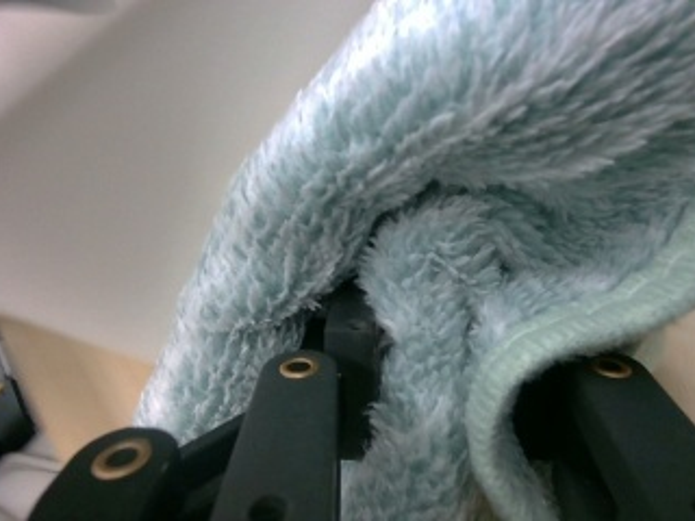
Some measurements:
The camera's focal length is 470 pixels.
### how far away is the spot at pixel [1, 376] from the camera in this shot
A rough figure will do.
119 centimetres

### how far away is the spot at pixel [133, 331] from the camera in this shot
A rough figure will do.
25 centimetres

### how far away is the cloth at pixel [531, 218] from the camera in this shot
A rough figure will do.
7 centimetres

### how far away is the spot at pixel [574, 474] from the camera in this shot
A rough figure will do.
7 centimetres

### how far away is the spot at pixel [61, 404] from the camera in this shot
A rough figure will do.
25 centimetres

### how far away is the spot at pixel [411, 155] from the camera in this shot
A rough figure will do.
7 centimetres

